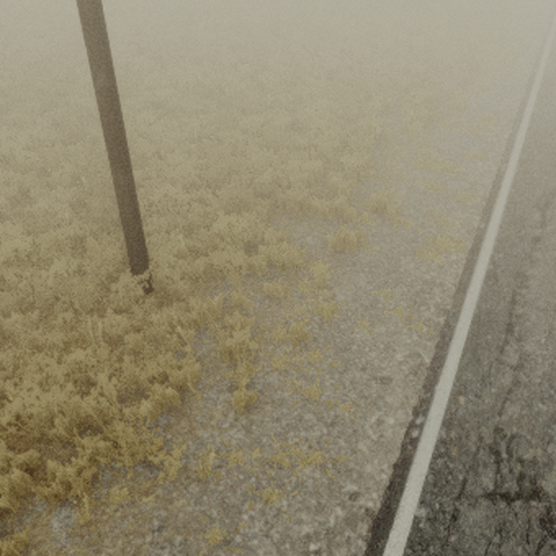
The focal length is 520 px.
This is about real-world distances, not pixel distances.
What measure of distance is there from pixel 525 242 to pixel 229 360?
5631 mm

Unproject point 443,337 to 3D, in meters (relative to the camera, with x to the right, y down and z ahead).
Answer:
(2.36, 0.84, 7.39)

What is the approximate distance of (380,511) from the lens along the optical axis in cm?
550

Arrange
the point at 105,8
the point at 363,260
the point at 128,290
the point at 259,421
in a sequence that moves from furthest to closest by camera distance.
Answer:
the point at 105,8 > the point at 363,260 > the point at 128,290 > the point at 259,421

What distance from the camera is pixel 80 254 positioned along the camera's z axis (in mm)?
9019

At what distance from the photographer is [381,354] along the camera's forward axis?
723 cm

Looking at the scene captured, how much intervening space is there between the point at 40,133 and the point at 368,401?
9.33m

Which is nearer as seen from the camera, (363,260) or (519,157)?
(363,260)

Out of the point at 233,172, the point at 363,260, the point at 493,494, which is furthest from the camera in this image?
the point at 233,172

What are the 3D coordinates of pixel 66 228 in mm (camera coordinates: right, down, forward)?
(-3593, -854, 8972)

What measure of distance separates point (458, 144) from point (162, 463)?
397 inches

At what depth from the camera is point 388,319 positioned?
7766mm

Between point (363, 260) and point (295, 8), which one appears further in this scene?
point (295, 8)

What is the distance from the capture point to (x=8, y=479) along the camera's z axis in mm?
5578

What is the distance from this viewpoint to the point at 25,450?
6193mm

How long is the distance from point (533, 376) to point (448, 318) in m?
1.45

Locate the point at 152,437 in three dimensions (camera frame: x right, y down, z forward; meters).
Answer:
(-1.41, 1.81, 6.00)

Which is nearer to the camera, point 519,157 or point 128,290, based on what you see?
point 128,290

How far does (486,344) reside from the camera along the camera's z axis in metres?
7.18

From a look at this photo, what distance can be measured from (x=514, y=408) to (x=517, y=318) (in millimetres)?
1702

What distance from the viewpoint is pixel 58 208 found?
950 cm

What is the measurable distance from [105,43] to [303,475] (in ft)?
17.6

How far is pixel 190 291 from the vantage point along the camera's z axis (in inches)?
322
